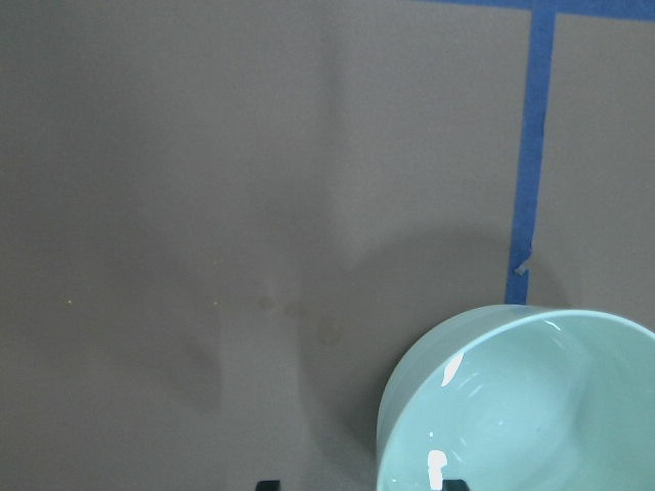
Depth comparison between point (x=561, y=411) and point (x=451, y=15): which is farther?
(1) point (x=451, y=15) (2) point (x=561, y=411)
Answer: 2
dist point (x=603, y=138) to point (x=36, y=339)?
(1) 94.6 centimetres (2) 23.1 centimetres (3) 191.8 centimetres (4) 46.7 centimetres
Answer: 2
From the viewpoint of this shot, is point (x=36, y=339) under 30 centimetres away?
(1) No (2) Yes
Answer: 2
